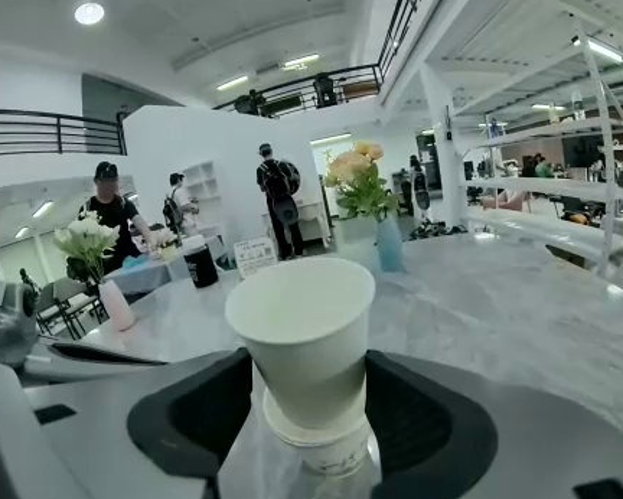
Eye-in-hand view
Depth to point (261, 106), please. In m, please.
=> 4.70 m
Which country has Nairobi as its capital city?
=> Nairobi is the capital of Kenya.
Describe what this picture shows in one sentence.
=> A gripper holds a pale paper cup over another cup on a table with vases of flowers, while several people stand in the large room behind.
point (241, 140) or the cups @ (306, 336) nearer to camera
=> The cups @ (306, 336)
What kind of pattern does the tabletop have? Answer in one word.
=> Marbled
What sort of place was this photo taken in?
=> It was taken in a large, bright indoor space with white walls and an upper level with black railings.
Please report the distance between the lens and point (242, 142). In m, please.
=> 3.47 m
